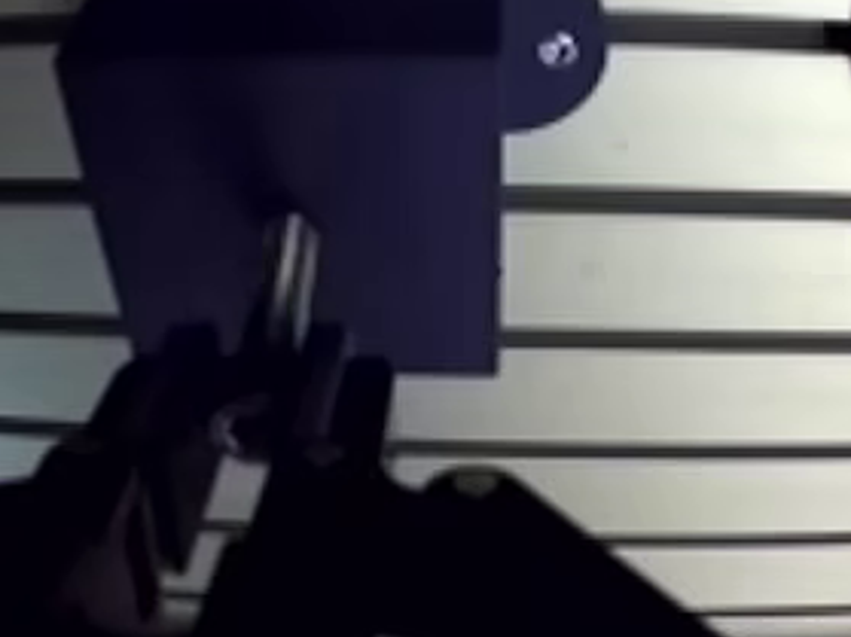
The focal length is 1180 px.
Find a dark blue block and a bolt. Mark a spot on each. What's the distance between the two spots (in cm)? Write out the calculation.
Dark blue block: pixel (279, 50), depth ≈ 18.3 cm
Bolt: pixel (556, 50), depth ≈ 24.9 cm
Offset in the image plane ≈ 5.0 cm
Depth offset = 24.9 − 18.3 = 6.6 cm
Distance = √(offset in the image plane² + depth offset²) = √(5.0² + 6.6²) = 8.3 cm
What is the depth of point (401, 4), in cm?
19.2
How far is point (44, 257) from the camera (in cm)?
31.0
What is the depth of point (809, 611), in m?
0.425
